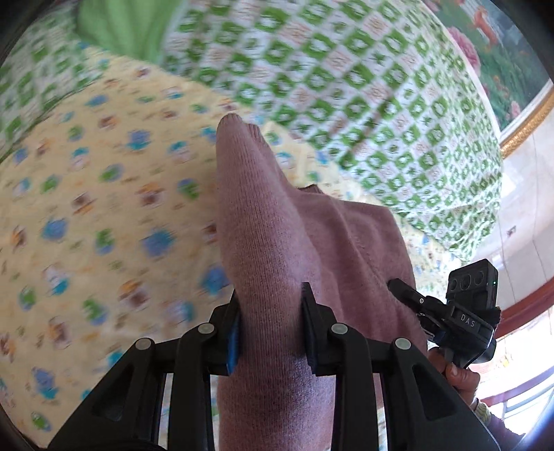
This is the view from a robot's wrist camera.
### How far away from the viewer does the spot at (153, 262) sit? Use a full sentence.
The distance between the lens and the spot at (153, 262) is 7.9 inches.

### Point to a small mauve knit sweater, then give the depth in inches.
(277, 243), 4.3 inches

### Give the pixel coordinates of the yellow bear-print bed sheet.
(104, 214)

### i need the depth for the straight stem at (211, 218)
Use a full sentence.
This image doesn't seem to have a straight stem in it.

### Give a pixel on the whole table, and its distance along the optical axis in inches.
No whole table in view, so I can't say.

